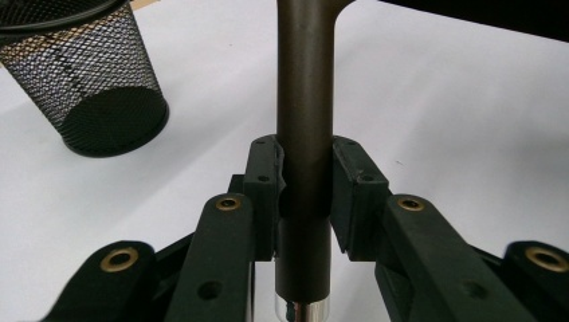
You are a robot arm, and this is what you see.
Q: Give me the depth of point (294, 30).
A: Somewhere near 83 mm.
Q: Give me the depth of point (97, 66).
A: Somewhere near 172 mm.
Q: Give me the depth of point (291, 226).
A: Somewhere near 90 mm.
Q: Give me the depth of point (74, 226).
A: Somewhere near 179 mm.
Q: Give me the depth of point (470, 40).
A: Somewhere near 338 mm.
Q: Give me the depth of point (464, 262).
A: Somewhere near 53 mm.
